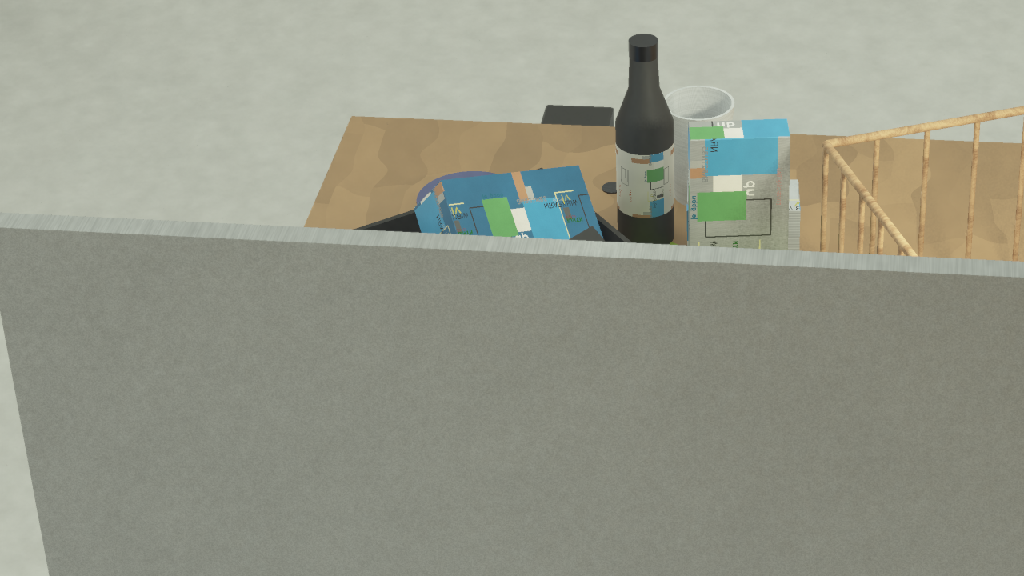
camera to pixel (1014, 250) distance pls
=> From the lens, pixel (1014, 250) is about 2.47 metres away.
In the actual world, the box at (738, 183) is how far from the bottle at (645, 150)?
=> The real-world distance between the box at (738, 183) and the bottle at (645, 150) is approximately 0.14 metres.
What's the distance to pixel (517, 210) from the camera position?
=> Relative to the camera, pixel (517, 210) sits at a depth of 2.43 metres.
Please tell me whether pixel (980, 280) or the bottle at (645, 150) is farther from the camera.
=> Of pixel (980, 280) and the bottle at (645, 150), the camera is farther from the bottle at (645, 150).
What's the distance from my viewpoint to pixel (713, 412)?
=> The estimated depth of pixel (713, 412) from the camera is 1.74 metres.
How far apart are pixel (1014, 250) and pixel (980, 280) in real space, point to point?
=> Pixel (1014, 250) and pixel (980, 280) sit about 0.84 metres from each other.
